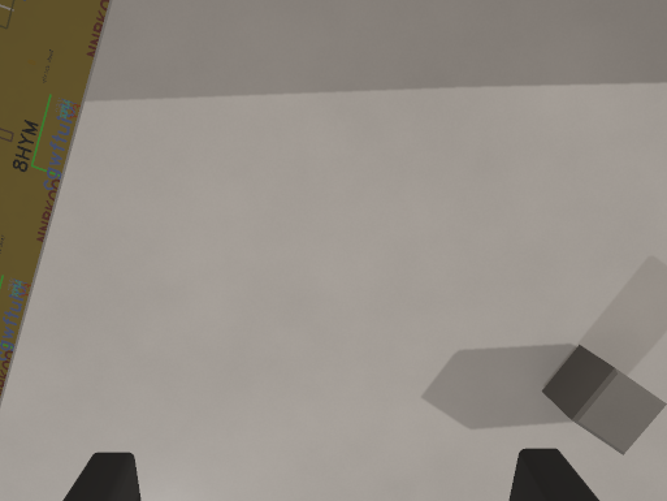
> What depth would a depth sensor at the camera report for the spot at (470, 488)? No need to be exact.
19cm
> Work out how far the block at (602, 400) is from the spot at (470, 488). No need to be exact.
7cm
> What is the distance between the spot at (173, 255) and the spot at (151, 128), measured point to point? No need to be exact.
5cm
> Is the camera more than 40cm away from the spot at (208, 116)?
no
